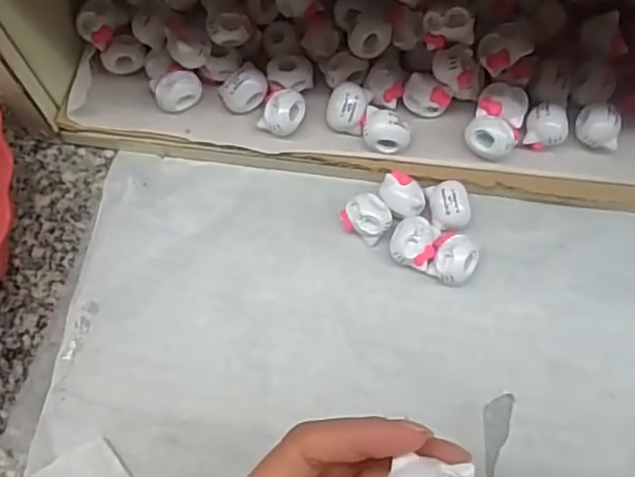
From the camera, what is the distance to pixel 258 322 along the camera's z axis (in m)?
0.312

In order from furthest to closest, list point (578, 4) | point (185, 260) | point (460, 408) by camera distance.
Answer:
point (578, 4)
point (185, 260)
point (460, 408)

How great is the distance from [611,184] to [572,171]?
0.068 feet

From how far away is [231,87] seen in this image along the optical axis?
0.331 metres

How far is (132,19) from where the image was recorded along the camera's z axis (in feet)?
1.116

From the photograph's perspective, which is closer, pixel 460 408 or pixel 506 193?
pixel 460 408

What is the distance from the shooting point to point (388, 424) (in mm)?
187

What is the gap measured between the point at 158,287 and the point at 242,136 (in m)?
0.093

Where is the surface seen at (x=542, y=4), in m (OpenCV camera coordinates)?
(0.126, -0.131, 0.350)

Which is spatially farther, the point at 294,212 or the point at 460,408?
the point at 294,212

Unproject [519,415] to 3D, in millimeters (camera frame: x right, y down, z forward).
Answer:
(96, 84, 295)

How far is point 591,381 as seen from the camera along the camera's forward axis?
0.300 m

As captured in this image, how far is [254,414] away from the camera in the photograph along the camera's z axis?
0.967ft

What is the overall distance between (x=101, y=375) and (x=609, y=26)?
327mm

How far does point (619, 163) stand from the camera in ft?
1.088

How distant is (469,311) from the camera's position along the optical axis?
12.41 inches

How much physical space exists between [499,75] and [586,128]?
52 mm

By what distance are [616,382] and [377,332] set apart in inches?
4.58

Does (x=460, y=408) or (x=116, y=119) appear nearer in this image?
(x=460, y=408)

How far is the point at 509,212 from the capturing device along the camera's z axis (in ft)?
1.105

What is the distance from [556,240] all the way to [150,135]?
0.742 feet

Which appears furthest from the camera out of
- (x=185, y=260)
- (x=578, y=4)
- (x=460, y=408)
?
(x=578, y=4)

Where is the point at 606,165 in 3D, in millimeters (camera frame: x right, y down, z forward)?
(154, -39, 332)
